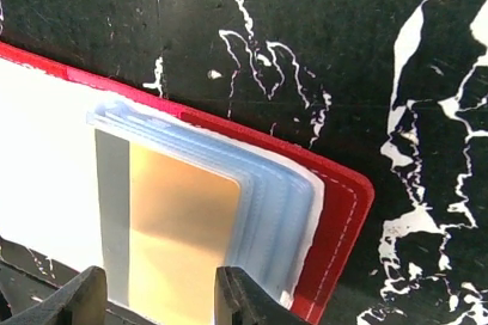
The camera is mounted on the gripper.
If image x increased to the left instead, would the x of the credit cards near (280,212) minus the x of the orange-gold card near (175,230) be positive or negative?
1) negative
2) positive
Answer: 1
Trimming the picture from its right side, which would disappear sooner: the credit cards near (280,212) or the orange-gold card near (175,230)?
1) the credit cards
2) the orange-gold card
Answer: 1
